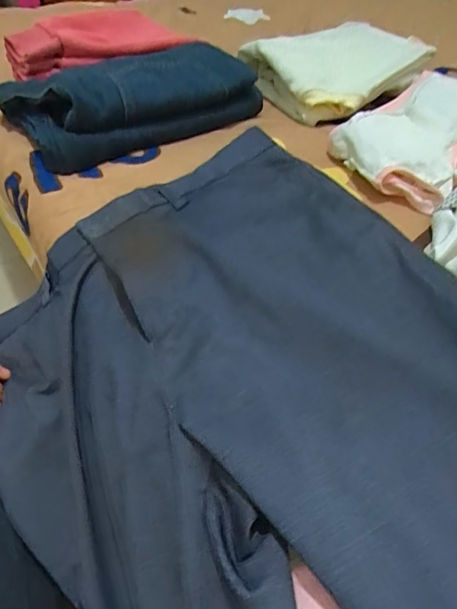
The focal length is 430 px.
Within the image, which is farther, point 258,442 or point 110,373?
point 110,373

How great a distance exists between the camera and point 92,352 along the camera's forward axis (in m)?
0.40

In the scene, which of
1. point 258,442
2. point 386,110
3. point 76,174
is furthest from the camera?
point 386,110

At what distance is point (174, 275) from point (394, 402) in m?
0.21

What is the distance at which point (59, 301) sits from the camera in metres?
0.44

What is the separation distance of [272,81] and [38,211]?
0.43 m

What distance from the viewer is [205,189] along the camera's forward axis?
481 millimetres

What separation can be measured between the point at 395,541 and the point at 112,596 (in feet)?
0.89

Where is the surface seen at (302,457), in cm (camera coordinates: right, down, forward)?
(4.9, 10.0, 28.3)

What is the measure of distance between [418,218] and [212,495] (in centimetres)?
38.4

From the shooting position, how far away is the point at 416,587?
23.5cm

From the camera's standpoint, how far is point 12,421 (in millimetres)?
434

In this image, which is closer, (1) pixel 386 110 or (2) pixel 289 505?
(2) pixel 289 505

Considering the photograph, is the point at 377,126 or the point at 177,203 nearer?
the point at 177,203

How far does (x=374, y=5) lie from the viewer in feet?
3.40

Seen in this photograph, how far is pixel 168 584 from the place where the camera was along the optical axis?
1.018 feet

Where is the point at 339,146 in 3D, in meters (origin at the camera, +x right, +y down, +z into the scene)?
(0.139, -0.197, 0.538)

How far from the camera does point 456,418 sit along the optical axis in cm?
30.6

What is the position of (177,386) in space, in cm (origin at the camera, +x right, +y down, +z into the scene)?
(-3.9, 6.3, 32.9)

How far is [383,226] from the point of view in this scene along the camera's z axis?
1.433ft

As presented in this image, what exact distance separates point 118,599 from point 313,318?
0.30 meters

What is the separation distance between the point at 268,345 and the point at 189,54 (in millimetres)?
490

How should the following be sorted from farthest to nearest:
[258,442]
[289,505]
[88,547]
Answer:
[88,547] > [258,442] > [289,505]
